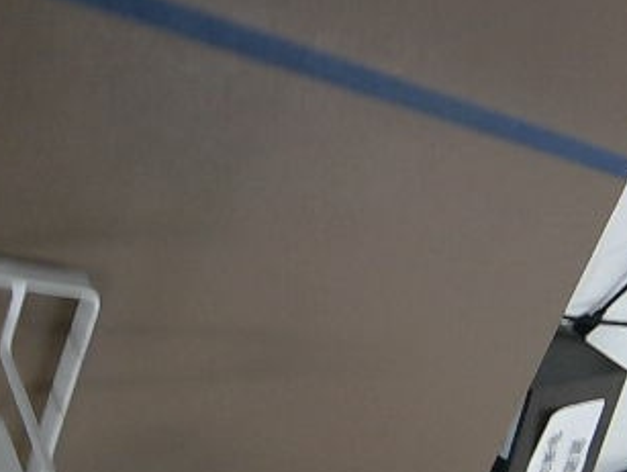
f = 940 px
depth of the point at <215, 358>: 37.2 centimeters.
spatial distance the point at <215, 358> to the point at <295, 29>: 13.1 centimeters.
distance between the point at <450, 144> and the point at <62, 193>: 15.9 centimeters.
